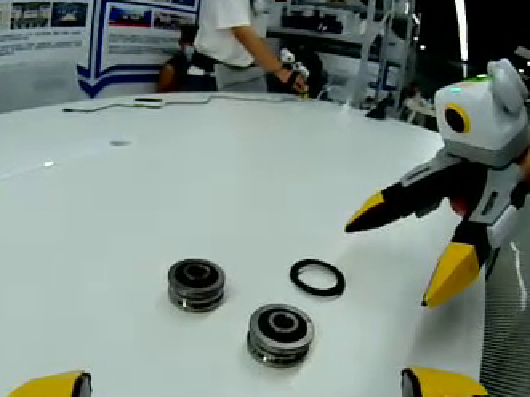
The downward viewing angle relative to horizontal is 23°.
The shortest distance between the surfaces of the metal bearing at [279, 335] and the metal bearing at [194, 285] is 3.3 cm.
